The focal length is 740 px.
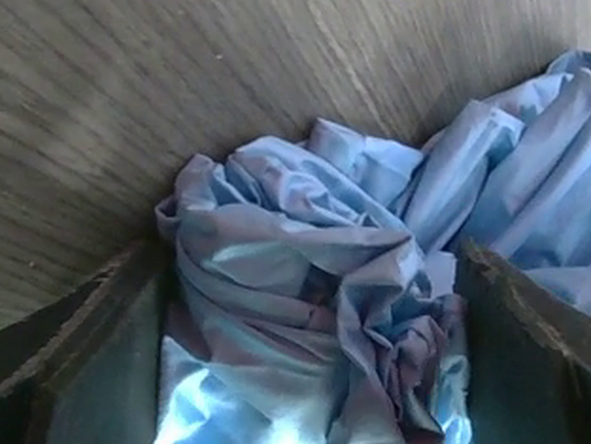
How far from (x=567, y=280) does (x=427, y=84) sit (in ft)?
0.21

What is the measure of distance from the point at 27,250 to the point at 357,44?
86 millimetres

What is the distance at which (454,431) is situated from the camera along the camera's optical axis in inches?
5.43

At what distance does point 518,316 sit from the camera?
4.04 inches

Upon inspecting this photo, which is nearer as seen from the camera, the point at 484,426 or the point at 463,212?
the point at 484,426

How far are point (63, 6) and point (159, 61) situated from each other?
0.02 metres

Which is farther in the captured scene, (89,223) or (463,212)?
(463,212)

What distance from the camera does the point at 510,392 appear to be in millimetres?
104

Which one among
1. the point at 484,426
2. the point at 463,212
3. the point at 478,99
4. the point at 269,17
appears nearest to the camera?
the point at 484,426

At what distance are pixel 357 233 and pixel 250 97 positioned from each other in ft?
0.12

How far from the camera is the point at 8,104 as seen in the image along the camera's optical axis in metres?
0.11

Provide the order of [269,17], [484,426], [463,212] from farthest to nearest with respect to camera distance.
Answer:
[463,212], [269,17], [484,426]

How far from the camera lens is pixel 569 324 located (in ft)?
0.33

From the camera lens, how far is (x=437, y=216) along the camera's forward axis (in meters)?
0.20

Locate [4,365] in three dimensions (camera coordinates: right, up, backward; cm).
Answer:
(-3.4, -1.6, -8.8)

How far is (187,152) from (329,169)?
35 mm

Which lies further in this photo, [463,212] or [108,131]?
[463,212]

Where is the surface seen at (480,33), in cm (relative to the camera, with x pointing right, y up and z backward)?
(5.5, 5.6, -21.5)

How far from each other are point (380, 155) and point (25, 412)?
0.13 meters

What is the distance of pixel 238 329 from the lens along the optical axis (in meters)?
0.14

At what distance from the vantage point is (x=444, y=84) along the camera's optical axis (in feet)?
0.70

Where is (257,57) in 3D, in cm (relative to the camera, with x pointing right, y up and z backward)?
(-0.7, 3.3, -14.5)

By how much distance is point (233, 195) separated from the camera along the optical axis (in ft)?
0.48
